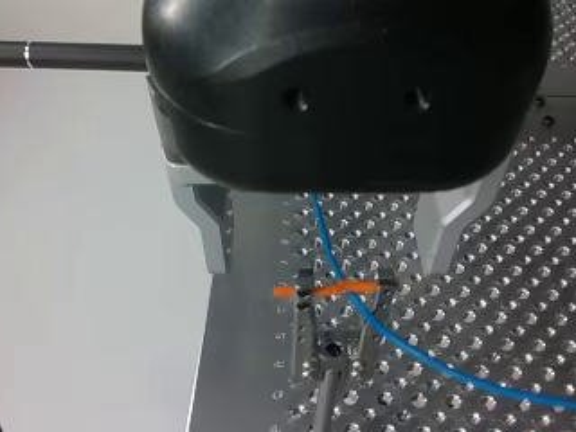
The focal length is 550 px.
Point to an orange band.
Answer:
(350, 288)

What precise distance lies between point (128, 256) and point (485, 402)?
0.85m

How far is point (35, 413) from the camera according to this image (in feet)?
2.89

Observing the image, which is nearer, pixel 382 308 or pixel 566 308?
pixel 382 308

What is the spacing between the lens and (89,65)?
64.0cm

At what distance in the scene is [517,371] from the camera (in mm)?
331

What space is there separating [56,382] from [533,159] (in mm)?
803

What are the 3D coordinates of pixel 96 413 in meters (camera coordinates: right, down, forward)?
(-0.305, 0.314, 0.864)

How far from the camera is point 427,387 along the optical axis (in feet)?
1.06

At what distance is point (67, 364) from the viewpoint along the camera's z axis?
36.44 inches

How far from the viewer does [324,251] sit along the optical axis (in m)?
0.39

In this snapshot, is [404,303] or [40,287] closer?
[404,303]

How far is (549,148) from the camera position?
19.02 inches

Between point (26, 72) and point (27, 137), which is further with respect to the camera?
point (26, 72)

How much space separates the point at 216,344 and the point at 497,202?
0.811 feet

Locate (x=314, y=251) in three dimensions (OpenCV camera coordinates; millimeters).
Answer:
(19, 26, 396)

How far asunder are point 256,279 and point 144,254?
729 millimetres

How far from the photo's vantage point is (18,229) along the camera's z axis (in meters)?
1.17
